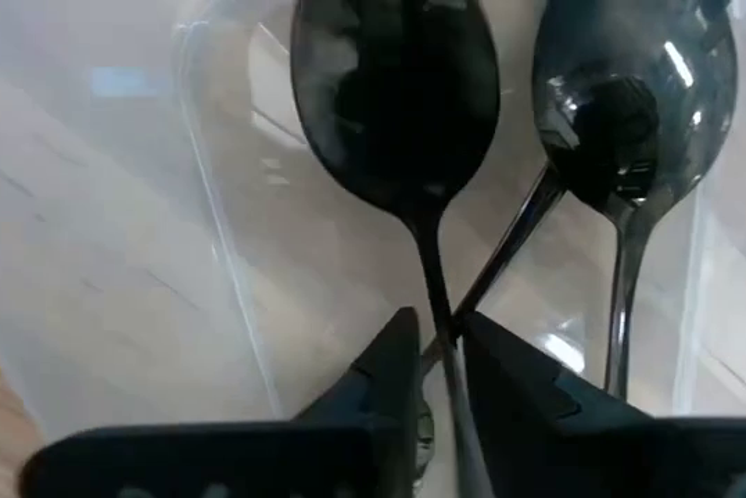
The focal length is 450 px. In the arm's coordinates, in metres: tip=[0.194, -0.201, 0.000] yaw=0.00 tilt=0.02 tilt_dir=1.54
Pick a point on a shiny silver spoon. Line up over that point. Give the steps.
Shiny silver spoon: at (637, 56)
Where the gripper would land: (451, 320)
Gap right in the image ≈ 0.031 m
Gap up in the image ≈ 0.060 m
Image right, in the arm's axes = (cos(yaw), sin(yaw)) = (cos(0.00), sin(0.00)) = (1.000, 0.000)
Image up, in the arm's axes = (-sin(yaw), cos(yaw)) = (0.000, 1.000)
Move = gap right × image right + gap up × image up = 0.031 × (1.000, 0.000) + 0.060 × (0.000, 1.000) = (0.031, 0.060) m
Target = tip + move = (0.194, -0.201) + (0.031, 0.060) = (0.225, -0.141) m
Distance to move = √(0.031² + 0.060²) = 0.068 m
Lined up to begin with (within 0.02 m)? 0.068 ≥ 0.02, so no
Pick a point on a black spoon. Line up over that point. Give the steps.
Black spoon: at (393, 57)
Where the gripper would land: (451, 320)
Gap right in the image ≈ -0.014 m
Gap up in the image ≈ 0.060 m
Image right, in the arm's axes = (cos(yaw), sin(yaw)) = (cos(0.00), sin(0.00)) = (1.000, 0.000)
Image up, in the arm's axes = (-sin(yaw), cos(yaw)) = (0.000, 1.000)
Move = gap right × image right + gap up × image up = -0.014 × (1.000, 0.000) + 0.060 × (0.000, 1.000) = (-0.014, 0.060) m
Target = tip + move = (0.194, -0.201) + (-0.014, 0.060) = (0.180, -0.141) m
Distance to move = √((-0.014)² + 0.060²) = 0.062 m
Lined up to begin with (within 0.02 m)? 0.062 ≥ 0.02, so no
